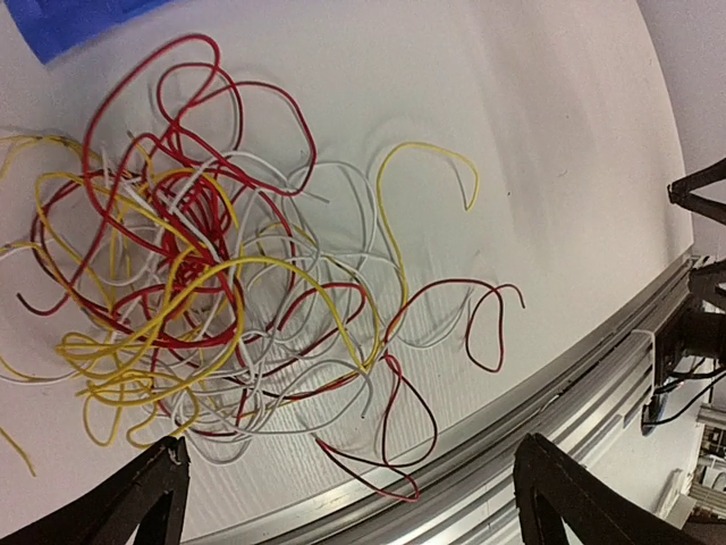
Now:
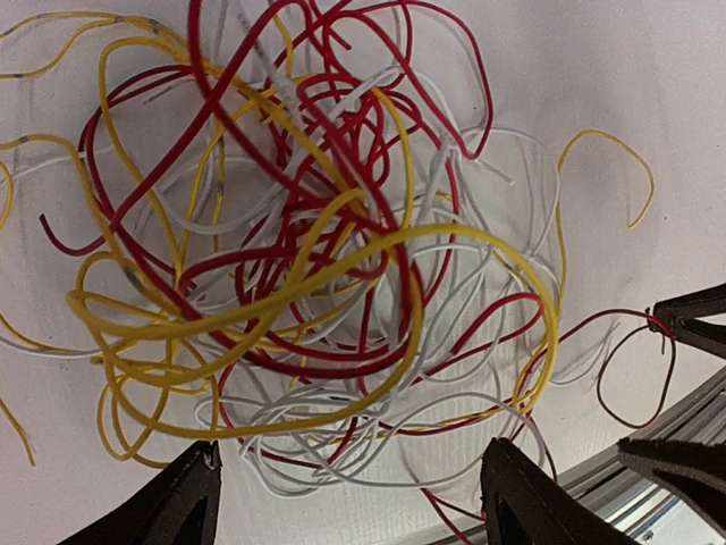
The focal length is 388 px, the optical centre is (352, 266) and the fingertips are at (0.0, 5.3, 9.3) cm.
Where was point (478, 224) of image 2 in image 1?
[311, 239]
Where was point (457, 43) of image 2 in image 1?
[283, 103]
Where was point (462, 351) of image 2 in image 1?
[320, 333]
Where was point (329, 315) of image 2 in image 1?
[206, 319]
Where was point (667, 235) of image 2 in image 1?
[514, 207]
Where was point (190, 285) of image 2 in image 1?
[117, 315]
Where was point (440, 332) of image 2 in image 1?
[298, 321]
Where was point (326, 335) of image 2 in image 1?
[206, 331]
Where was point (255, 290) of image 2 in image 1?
[158, 312]
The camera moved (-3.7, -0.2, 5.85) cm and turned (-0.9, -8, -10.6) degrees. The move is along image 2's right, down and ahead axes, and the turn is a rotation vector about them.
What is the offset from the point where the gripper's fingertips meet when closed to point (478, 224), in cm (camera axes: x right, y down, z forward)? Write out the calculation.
Match in image 1: (311, 239)
Lens distortion: small
Corrected for the turn = (311, 239) rotated by (0.9, 8, 10.6) degrees = (371, 231)
Parallax in x = 371 - 478 = -107 px
Pixels from centre = 371 - 352 = 19 px
Depth = (focal length × move right - pixels from centre × move ahead) / parallax = (388 × (-3.7) - 19 × 5.85) / (-107) = (-1435.6 - 111.15) / (-107) = -1546.75 / (-107) = 14.5 cm
Right of the camera ≈ 4.9 cm
Down from the camera ≈ -1.6 cm
Offset = (right, down, depth) - fingertips = (4.9, -1.6, 14.5) - (0.0, 5.3, 9.3) = (4.9, -6.9, 5.2) cm
Between the fingers? no
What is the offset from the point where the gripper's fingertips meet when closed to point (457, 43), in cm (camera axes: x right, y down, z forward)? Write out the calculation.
Match in image 1: (283, 103)
Lens distortion: too large to triangulate
Depth ≈ 13.6 cm
Right of the camera ≈ 4.3 cm
Down from the camera ≈ -9.1 cm
Offset = (right, down, depth) - fingertips = (4.3, -9.1, 13.6) - (0.0, 5.3, 9.3) = (4.3, -14.4, 4.3) cm
Between the fingers? no
